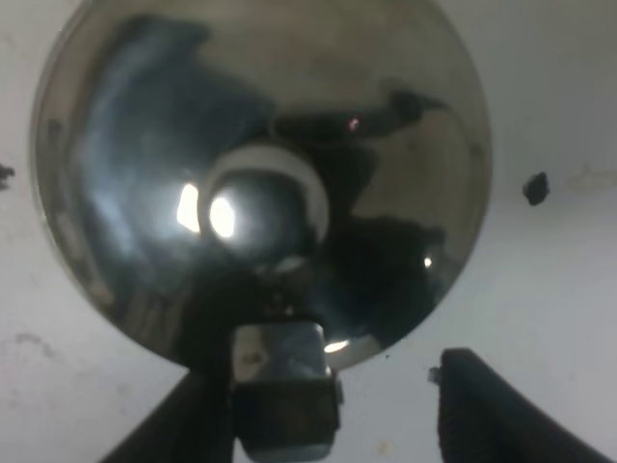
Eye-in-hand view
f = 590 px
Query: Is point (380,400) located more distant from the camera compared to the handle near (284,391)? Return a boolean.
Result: True
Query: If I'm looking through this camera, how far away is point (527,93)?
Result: 176 mm.
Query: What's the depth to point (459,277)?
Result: 190 mm.
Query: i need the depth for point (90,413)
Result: 206 mm.
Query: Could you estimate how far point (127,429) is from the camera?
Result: 207 mm.
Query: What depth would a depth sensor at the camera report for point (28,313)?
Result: 198 mm.
